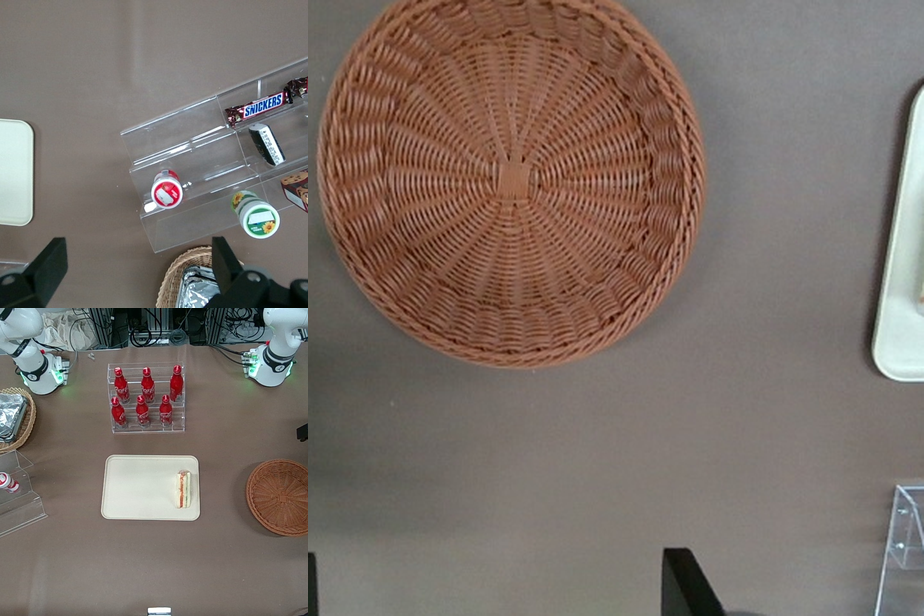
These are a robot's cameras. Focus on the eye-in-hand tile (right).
nearer the camera, the spot at column 385, row 564 or the basket at column 510, row 164: the basket at column 510, row 164
d(the tray at column 906, row 334, the basket at column 510, row 164): 38 centimetres
lens-to-spot at column 524, row 485 distance: 58 centimetres
extra camera distance the tray at column 906, row 334 compared to the spot at column 410, row 16: 14 centimetres
the spot at column 524, row 485–the spot at column 379, row 527 distance: 16 centimetres
depth at the spot at column 379, row 527: 59 centimetres
d(the spot at column 410, row 16, the spot at column 526, row 329): 25 centimetres
